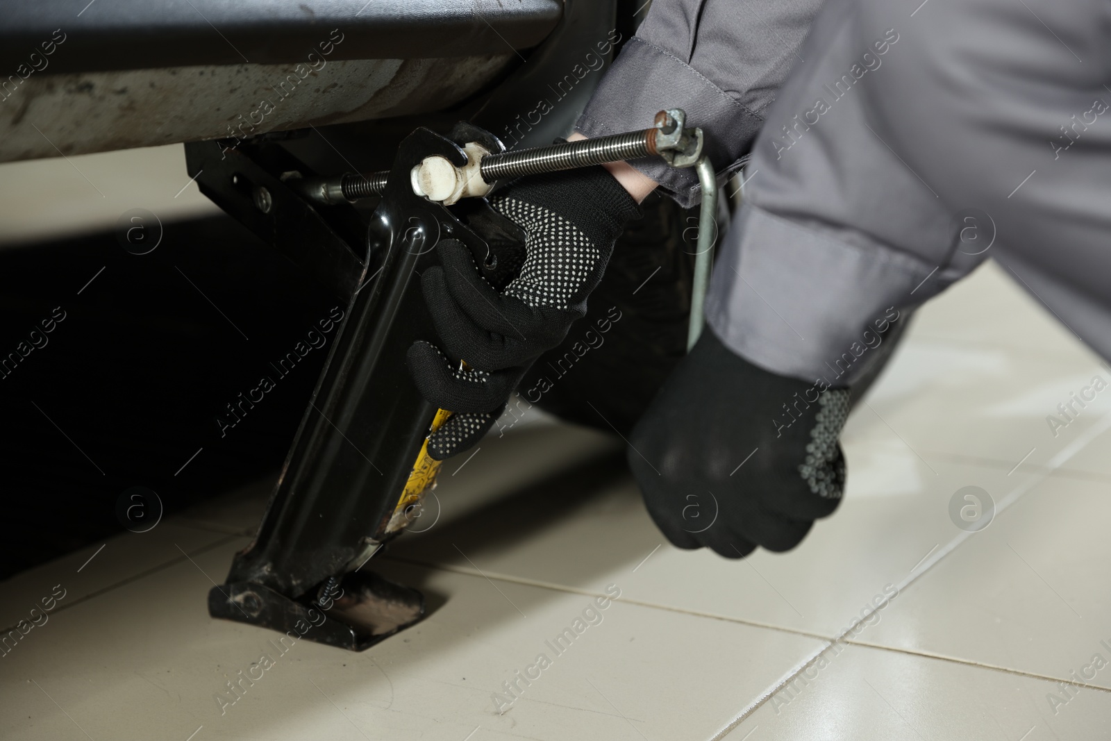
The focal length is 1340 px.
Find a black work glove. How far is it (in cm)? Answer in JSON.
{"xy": [523, 305], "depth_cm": 81.0}
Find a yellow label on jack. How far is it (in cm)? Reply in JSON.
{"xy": [419, 476], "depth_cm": 87.1}
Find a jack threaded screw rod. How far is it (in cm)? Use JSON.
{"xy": [514, 162], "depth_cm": 78.9}
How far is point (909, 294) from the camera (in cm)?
67.7
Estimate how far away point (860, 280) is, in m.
0.671
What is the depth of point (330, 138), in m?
1.003
